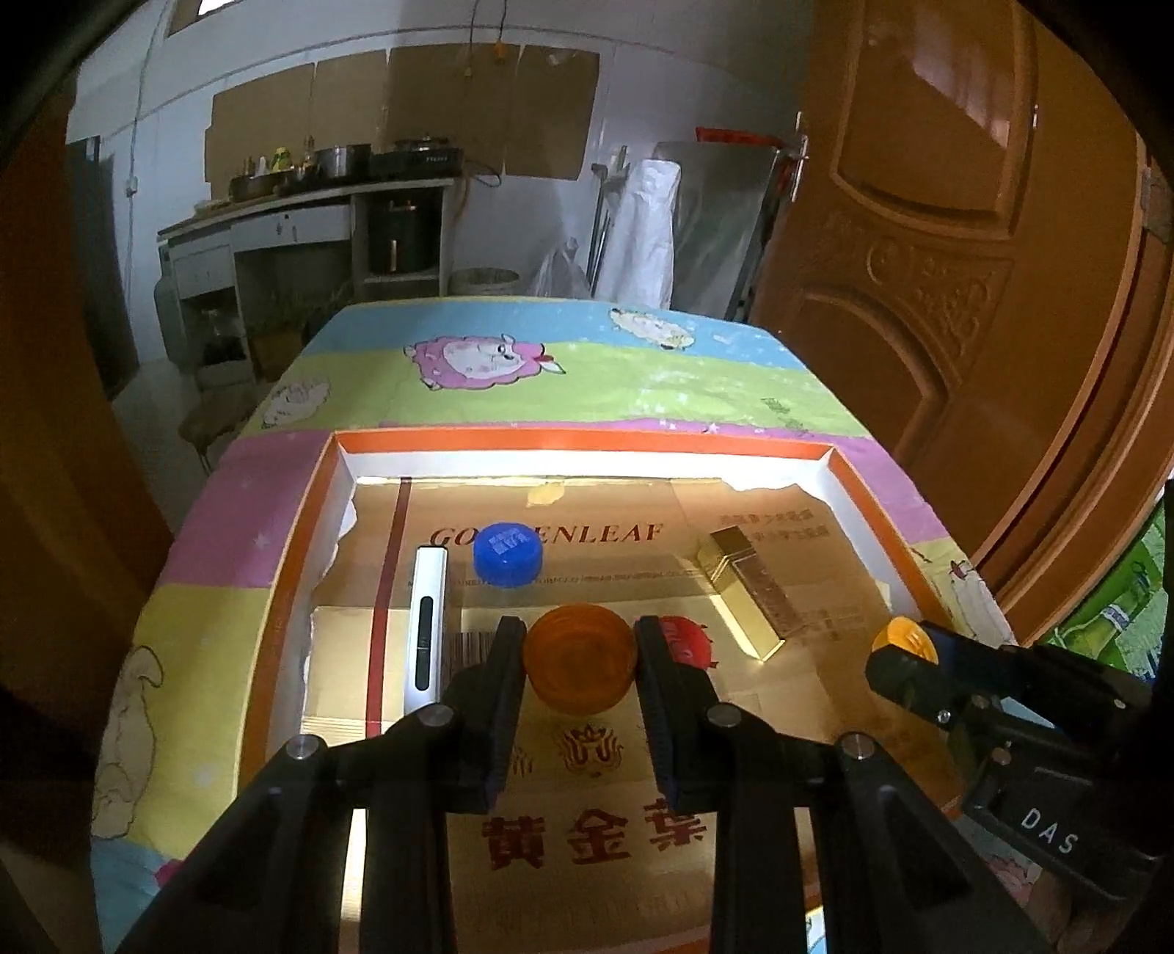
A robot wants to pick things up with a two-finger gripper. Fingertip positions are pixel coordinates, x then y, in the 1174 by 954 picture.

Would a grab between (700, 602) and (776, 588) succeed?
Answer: Yes

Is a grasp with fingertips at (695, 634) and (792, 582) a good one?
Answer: Yes

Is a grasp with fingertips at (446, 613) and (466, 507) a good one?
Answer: No

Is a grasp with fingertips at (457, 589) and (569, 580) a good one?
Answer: No

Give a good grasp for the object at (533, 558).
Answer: [[451, 558], [566, 561]]

